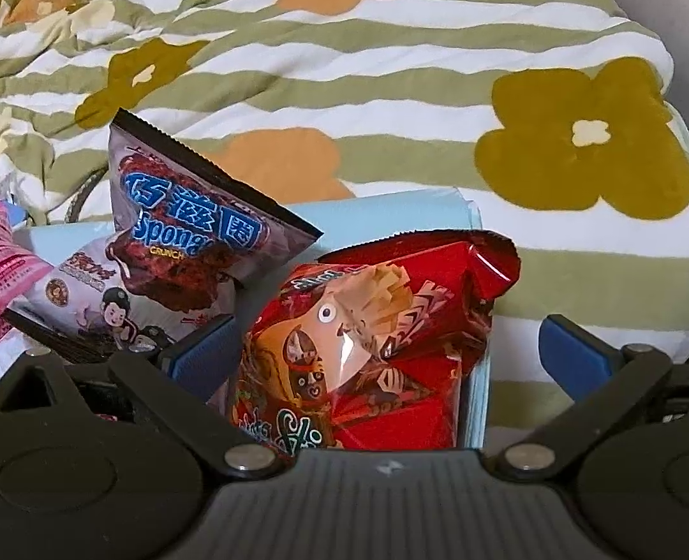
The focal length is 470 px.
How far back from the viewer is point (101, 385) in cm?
8.4

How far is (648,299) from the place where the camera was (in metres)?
0.389

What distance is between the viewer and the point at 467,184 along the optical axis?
18.56 inches

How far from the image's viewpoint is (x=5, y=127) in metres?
0.653

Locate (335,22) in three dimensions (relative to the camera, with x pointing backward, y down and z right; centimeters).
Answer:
(-65.1, -39.1, -2.0)

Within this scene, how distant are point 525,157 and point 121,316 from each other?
43.9 centimetres

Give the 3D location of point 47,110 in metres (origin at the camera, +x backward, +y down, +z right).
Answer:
(-0.685, -0.275, -0.536)

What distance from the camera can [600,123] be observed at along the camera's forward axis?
466mm

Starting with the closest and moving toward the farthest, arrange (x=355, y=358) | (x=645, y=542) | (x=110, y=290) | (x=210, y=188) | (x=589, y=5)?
(x=645, y=542) → (x=355, y=358) → (x=110, y=290) → (x=210, y=188) → (x=589, y=5)

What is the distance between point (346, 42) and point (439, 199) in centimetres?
48.5

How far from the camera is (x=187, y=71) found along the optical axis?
0.625 metres

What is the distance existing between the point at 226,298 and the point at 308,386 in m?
0.066

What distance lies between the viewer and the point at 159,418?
0.237 feet

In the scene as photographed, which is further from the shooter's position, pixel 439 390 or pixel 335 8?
pixel 335 8

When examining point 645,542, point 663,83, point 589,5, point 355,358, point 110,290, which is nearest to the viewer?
point 645,542

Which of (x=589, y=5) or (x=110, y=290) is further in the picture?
(x=589, y=5)

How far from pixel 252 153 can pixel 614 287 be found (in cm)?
42.2

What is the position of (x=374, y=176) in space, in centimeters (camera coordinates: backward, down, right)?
(-49.7, -11.0, 3.1)

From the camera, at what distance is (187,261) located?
172 mm

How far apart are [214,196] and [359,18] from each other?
585mm

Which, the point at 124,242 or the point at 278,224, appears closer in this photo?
the point at 124,242

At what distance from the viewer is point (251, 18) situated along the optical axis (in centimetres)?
70.3

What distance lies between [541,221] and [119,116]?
0.379 metres
